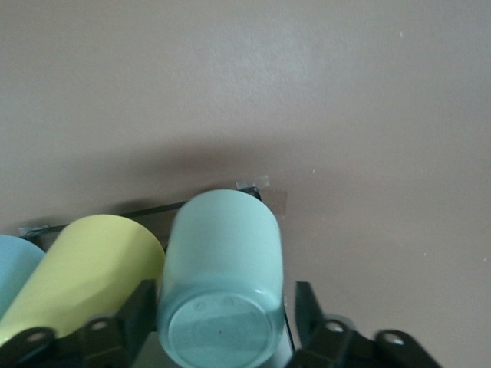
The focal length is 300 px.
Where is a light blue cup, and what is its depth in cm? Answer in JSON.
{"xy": [220, 314], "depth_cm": 13.1}
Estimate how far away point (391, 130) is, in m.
0.274
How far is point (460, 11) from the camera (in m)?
0.252
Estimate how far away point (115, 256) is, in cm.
17.2
